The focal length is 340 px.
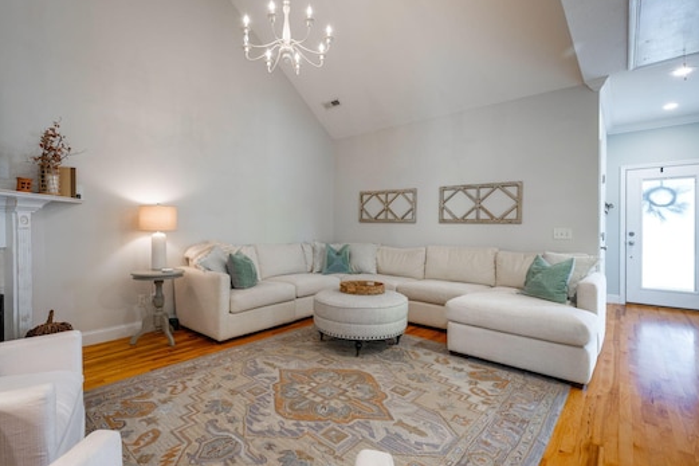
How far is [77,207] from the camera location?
2.84m

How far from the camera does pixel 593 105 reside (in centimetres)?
369

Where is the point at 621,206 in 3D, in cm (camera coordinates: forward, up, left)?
(547, 40, -396)

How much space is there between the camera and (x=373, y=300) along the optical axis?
300 cm

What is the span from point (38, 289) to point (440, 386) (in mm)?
3251

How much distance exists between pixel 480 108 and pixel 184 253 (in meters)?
3.90

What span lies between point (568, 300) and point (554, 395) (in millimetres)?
1038

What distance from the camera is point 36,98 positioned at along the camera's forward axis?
2.59 meters

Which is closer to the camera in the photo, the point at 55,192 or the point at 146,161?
the point at 55,192

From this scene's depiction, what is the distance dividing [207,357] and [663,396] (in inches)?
129

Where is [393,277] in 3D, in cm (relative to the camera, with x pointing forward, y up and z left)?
(448, -56, -54)

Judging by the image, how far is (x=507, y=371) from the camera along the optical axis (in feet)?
9.06

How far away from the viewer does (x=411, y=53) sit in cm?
399

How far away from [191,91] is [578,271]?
4318mm

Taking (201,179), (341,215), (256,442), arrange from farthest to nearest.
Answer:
(341,215) → (201,179) → (256,442)

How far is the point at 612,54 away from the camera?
3167 millimetres

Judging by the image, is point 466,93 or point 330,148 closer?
point 466,93

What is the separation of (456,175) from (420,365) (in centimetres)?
262

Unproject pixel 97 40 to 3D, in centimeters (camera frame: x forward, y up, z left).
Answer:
(294, 177, 233)

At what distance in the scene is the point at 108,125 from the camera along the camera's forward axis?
304cm

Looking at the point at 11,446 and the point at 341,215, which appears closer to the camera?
the point at 11,446

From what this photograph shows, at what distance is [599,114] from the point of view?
12.1ft

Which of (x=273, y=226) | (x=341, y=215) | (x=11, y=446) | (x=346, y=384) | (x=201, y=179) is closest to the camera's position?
(x=11, y=446)
